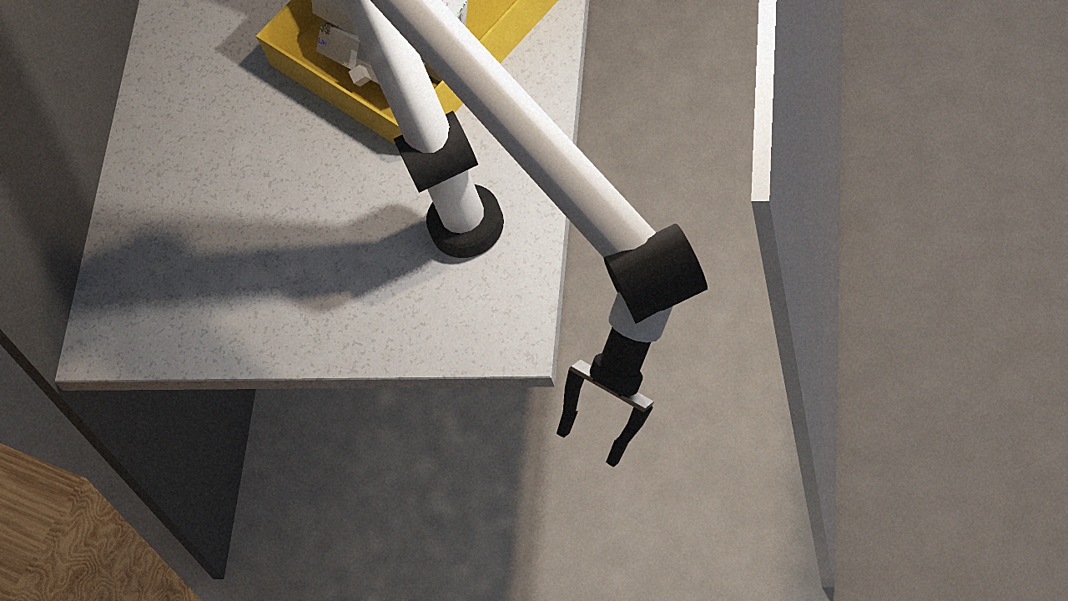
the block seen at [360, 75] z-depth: 288 centimeters
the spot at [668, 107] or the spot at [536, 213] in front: the spot at [536, 213]
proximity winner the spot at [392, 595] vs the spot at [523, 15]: the spot at [523, 15]
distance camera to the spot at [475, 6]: 299 centimeters
